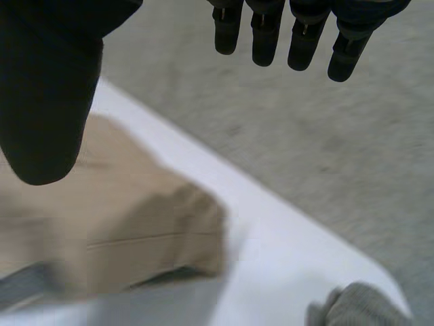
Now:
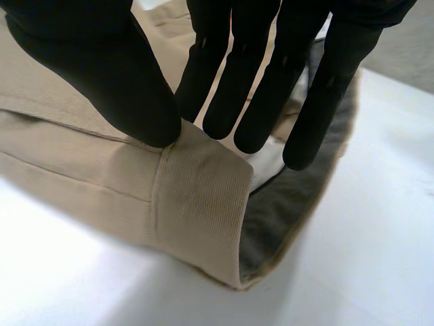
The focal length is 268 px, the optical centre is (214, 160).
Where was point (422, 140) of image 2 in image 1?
[274, 293]
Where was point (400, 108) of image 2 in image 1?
[268, 242]
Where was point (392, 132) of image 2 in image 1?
[248, 284]
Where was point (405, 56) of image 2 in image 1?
[288, 177]
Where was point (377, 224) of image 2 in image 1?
out of view
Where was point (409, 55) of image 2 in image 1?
[291, 177]
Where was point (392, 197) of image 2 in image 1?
out of view
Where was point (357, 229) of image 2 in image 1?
out of view
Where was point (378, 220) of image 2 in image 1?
out of view
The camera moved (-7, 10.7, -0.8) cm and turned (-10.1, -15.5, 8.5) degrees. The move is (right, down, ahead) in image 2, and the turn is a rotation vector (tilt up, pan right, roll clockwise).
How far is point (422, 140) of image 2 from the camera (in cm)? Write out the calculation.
Same point in image 1: (274, 293)
Lens distortion: small
With the camera's turn undone = (274, 293) rotated by (10.1, 15.5, -8.5) degrees = (367, 233)
Disparity in y = 233 - 140 = 93 px
Pixels from centre = 233 - 160 = 73 px
Depth = (focal length * move down - pixels from centre * move ahead) / disparity = (268 * 10.7 - 73 * (-0.8)) / 93 = (2867.6 - (-58.4)) / 93 = 2926 / 93 = 31.5 cm
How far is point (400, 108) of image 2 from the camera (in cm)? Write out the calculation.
Same point in image 1: (268, 242)
Lens distortion: small
With the camera's turn undone = (268, 242) rotated by (10.1, 15.5, -8.5) degrees = (355, 183)
Disparity in y = 183 - 108 = 75 px
Pixels from centre = 183 - 160 = 23 px
Depth = (focal length * move down - pixels from centre * move ahead) / disparity = (268 * 10.7 - 23 * (-0.8)) / 75 = (2867.6 - (-18.4)) / 75 = 2886 / 75 = 38.5 cm
